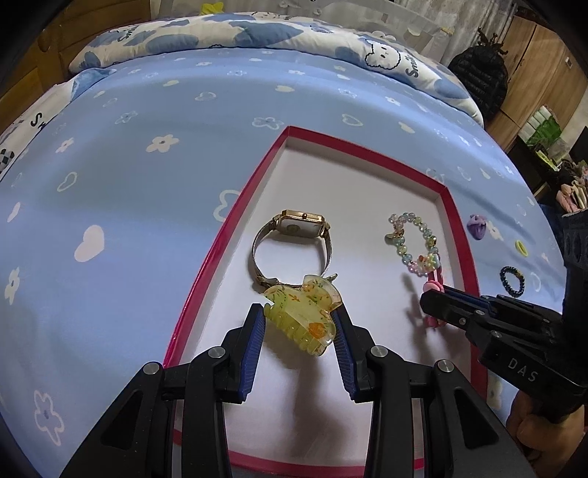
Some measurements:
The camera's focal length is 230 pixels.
Input: Find a red-rimmed white tray and give the pixel.
Output: <235, 216>
Input: Please give distance of pixel <315, 82> from pixel <423, 364>. Measure in meters.
Output: 0.531 m.
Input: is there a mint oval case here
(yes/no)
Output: No.
